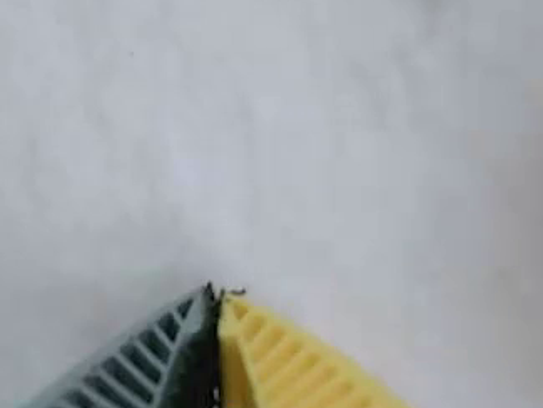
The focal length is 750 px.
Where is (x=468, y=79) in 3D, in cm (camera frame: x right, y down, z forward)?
(3.9, -2.5, 14.9)

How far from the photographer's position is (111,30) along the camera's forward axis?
15.6 cm

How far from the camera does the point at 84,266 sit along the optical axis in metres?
0.149

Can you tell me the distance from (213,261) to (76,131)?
0.128ft

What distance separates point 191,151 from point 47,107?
0.032 meters

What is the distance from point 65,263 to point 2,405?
1.15 inches

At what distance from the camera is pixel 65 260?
150 millimetres

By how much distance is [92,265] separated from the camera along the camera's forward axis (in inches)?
5.88

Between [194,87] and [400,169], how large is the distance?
1.76 inches

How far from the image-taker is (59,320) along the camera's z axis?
0.487 feet

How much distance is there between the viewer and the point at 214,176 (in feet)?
0.493

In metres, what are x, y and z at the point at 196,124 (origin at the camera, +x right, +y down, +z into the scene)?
(-0.015, -0.016, 0.152)

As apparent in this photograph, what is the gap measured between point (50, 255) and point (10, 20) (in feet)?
0.166

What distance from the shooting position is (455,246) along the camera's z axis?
14.6 centimetres

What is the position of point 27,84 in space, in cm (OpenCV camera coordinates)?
(-5.1, -2.5, 15.5)

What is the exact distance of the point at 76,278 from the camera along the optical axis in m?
0.149

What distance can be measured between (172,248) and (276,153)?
2.8cm

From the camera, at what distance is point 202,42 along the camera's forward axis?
0.154 metres
